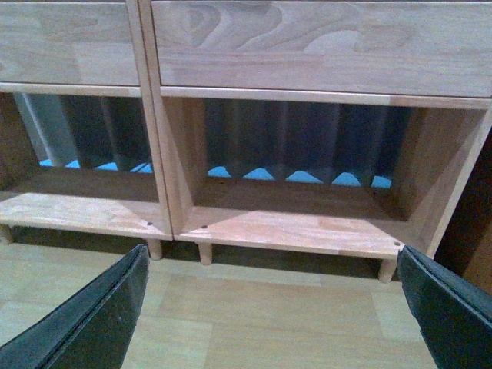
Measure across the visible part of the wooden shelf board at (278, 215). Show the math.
Real size: about 55.3 cm
Edges: (193, 208), (407, 226)
Size in pixels = sqrt((407 - 193)^2 + (226 - 208)^2) = 215 px
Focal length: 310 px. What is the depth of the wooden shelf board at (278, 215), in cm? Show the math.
Depth = focal length * real size / size in pixels = 310 * 55.3 / 215 = 79.7 cm
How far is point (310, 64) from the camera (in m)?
0.485
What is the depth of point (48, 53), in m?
0.533
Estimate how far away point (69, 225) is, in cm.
77.6
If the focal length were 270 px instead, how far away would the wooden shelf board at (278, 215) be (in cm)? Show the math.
Depth = focal length * real size / size in pixels = 270 * 55.3 / 215 = 69.4 cm
